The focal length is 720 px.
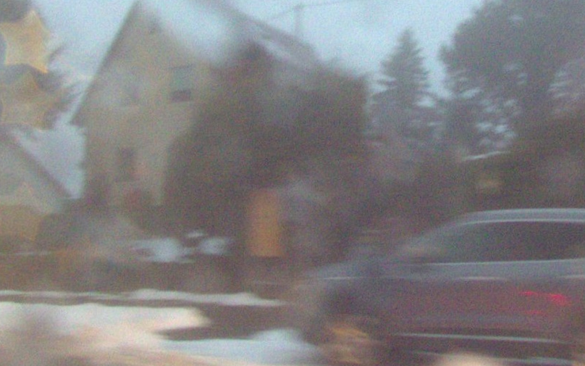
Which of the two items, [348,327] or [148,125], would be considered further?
[148,125]

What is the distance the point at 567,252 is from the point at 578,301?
43 centimetres

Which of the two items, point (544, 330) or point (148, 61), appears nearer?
point (148, 61)

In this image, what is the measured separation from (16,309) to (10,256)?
16.9 feet

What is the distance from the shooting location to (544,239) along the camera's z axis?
6.50 metres

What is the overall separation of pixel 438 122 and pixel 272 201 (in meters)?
32.3

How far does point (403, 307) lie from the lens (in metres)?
7.04

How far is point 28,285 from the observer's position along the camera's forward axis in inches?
666

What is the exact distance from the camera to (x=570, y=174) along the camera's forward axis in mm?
10491

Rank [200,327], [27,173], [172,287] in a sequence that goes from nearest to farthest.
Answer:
[200,327], [172,287], [27,173]

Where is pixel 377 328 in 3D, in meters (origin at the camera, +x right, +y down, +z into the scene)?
(0.92, 1.52, 7.67)

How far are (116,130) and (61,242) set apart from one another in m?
10.5

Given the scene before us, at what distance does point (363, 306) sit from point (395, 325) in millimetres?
379

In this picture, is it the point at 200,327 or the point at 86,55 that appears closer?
the point at 86,55

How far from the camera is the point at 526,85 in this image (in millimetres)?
38300

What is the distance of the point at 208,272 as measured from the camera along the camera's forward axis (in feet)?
46.4

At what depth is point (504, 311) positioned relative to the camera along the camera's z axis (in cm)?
659

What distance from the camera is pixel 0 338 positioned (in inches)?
396

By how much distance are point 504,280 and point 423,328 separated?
907 millimetres

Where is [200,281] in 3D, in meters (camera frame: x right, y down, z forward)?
(-1.76, 1.88, 14.20)

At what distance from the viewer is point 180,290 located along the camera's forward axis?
14.5 m

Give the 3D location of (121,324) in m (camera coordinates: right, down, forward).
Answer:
(-2.24, 1.82, 9.67)

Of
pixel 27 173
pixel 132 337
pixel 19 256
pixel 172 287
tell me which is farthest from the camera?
pixel 27 173
